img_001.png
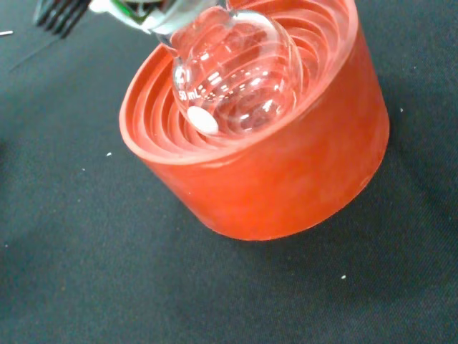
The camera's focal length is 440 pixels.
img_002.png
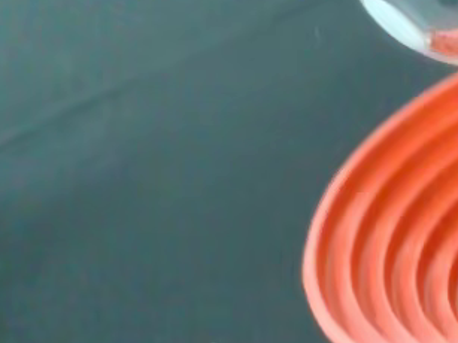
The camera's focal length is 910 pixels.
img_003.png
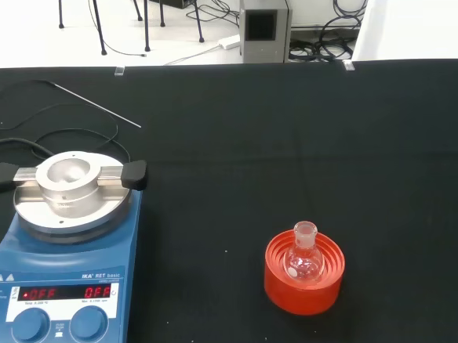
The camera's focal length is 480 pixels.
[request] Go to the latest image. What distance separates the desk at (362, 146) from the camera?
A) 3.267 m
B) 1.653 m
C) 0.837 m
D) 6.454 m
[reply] C
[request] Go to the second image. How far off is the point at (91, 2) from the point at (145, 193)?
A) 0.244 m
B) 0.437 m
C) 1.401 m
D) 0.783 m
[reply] A
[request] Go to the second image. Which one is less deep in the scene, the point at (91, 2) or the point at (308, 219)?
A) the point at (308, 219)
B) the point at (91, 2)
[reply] A
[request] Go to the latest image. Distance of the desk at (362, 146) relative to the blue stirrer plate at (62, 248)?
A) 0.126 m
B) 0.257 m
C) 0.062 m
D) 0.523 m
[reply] D
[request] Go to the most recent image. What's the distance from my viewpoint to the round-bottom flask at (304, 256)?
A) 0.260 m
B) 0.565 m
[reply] B
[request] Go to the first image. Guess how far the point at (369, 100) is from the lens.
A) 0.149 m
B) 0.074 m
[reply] A
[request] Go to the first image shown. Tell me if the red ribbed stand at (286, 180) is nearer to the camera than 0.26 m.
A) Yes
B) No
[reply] A
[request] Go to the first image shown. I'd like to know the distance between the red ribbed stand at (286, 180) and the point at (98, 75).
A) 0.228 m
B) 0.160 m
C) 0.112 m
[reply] A
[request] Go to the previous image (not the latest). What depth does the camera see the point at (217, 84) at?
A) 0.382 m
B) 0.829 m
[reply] A
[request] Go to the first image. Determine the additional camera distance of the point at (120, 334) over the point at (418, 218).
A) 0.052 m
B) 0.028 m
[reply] B
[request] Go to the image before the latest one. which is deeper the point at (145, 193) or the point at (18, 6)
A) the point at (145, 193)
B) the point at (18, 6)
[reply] B
